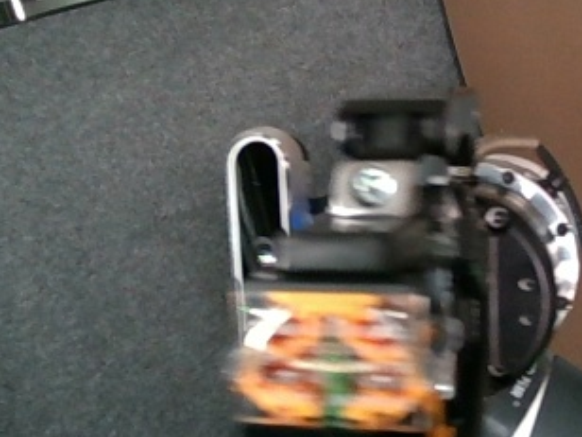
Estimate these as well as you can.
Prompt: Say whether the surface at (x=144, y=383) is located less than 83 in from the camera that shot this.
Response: yes

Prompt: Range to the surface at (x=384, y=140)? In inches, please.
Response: about 9.4 in

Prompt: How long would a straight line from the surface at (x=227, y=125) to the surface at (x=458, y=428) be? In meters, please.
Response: about 1.151 m

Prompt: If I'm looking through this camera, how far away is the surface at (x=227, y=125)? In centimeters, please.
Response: about 133.2 cm

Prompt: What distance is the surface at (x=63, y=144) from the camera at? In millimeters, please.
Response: about 1323 mm

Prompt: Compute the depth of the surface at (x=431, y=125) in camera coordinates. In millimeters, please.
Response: about 237 mm

